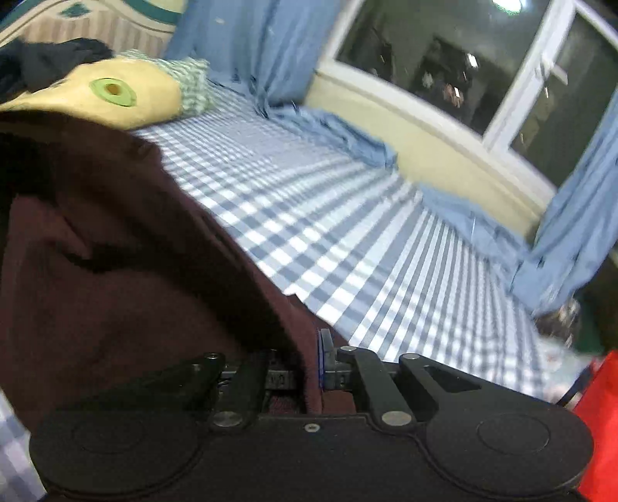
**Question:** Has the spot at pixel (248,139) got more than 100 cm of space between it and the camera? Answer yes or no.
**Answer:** no

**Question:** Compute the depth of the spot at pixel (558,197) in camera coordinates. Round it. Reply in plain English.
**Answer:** Looks like 71 cm.

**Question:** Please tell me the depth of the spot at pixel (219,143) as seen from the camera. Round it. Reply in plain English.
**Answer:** Somewhere near 73 cm.

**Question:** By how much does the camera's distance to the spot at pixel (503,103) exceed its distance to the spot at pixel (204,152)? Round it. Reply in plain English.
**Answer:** I'd say 19 cm.

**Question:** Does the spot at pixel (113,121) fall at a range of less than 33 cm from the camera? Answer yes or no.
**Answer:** no

